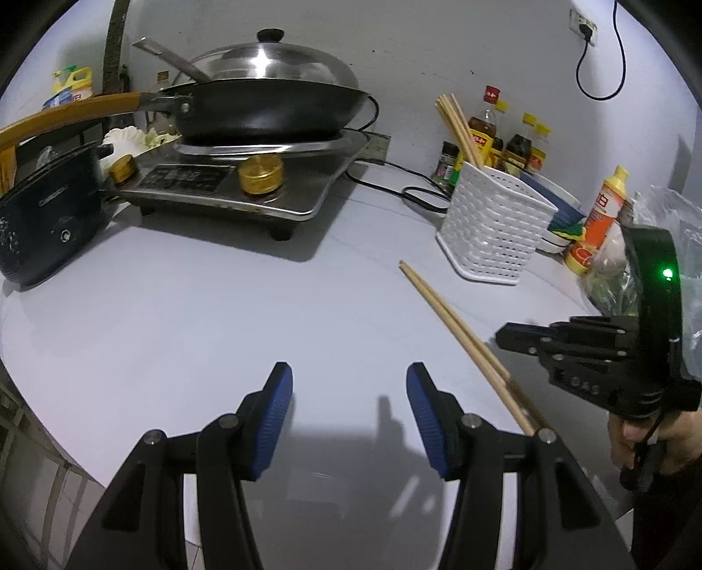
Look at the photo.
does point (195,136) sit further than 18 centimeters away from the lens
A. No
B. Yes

B.

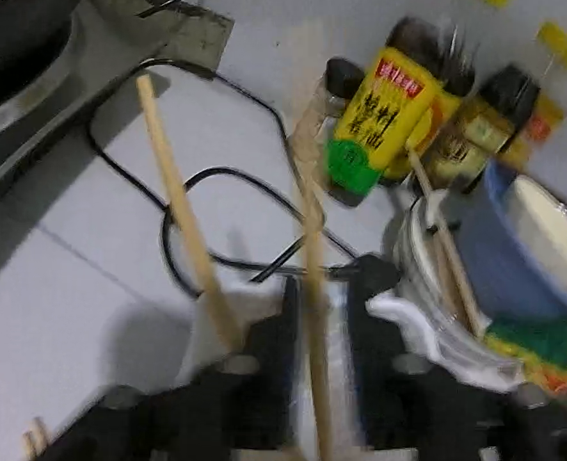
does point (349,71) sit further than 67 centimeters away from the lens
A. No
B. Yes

A.

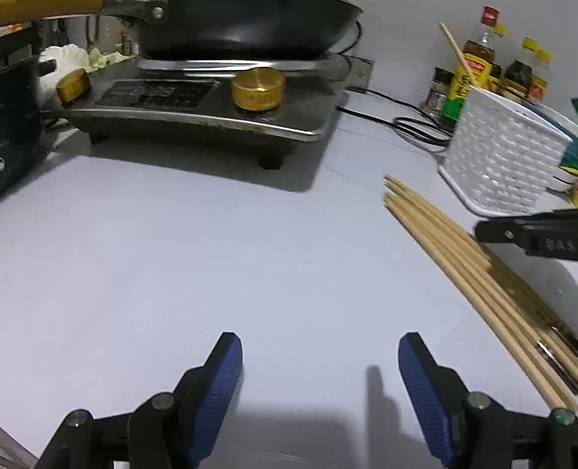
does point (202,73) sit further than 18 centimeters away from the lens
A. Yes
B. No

A.

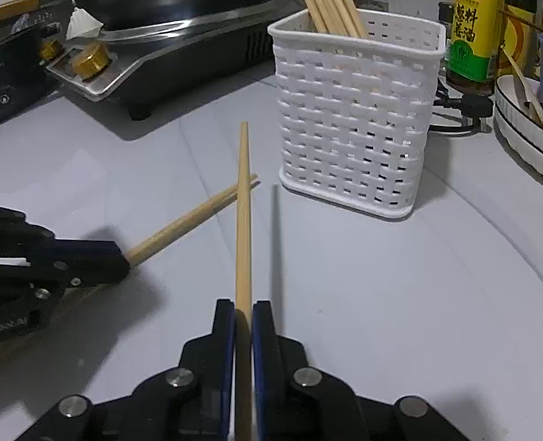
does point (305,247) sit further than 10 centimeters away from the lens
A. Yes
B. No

A.

